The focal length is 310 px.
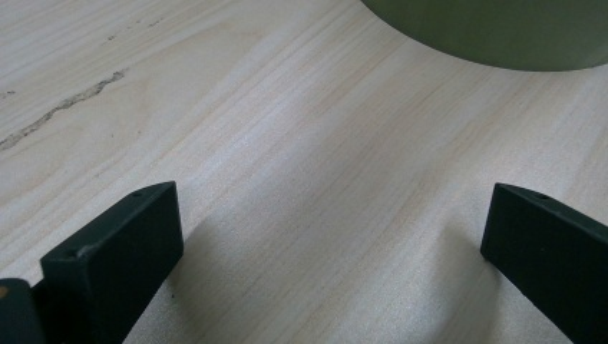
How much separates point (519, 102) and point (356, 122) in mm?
67

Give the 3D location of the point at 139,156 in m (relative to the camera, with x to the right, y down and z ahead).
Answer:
(-0.060, -0.006, 0.112)

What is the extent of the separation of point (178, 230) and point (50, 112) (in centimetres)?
8.6

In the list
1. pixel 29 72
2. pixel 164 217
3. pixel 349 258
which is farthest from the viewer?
pixel 29 72

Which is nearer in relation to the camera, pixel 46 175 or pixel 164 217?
pixel 164 217

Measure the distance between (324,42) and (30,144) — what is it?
12.3 centimetres

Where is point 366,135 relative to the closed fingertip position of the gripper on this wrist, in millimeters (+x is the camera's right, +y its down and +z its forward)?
(14, -21, 3)

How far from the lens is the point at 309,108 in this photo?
4.80 inches

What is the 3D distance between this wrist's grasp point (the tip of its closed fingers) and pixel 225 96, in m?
0.057

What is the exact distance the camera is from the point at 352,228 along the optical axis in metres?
0.101

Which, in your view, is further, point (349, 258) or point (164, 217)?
point (349, 258)

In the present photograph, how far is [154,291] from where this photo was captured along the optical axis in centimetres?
7.1

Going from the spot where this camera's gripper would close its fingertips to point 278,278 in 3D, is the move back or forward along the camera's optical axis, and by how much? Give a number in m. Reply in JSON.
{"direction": "back", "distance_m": 0.020}

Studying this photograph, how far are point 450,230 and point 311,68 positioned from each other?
0.272 ft

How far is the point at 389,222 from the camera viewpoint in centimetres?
10.1

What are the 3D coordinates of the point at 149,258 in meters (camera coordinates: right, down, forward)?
(-0.034, 0.019, 0.069)

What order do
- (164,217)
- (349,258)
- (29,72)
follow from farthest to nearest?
(29,72) > (349,258) > (164,217)

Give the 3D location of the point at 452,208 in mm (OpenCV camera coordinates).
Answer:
(49, 12, 104)

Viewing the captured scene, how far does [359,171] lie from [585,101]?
99mm

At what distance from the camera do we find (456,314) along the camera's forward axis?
3.51 inches

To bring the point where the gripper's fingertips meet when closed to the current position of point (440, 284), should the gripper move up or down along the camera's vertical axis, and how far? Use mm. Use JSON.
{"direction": "down", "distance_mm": 26}

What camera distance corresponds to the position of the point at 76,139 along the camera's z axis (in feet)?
0.379

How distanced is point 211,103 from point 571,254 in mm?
118

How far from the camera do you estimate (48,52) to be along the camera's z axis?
136mm

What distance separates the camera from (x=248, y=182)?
0.108m

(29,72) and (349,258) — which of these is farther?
(29,72)

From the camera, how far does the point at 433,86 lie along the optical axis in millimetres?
127
